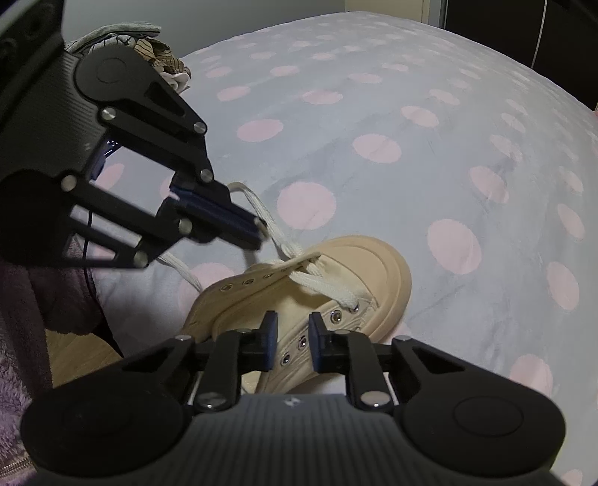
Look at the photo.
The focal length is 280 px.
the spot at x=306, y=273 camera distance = 7.4 in.
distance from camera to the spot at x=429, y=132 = 15.8 in.
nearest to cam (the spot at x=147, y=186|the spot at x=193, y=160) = The spot at x=193, y=160.
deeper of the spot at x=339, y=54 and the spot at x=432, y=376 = The spot at x=339, y=54.
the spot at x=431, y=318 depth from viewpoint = 9.6 in.
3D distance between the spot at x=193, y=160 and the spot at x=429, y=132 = 16.7 in.
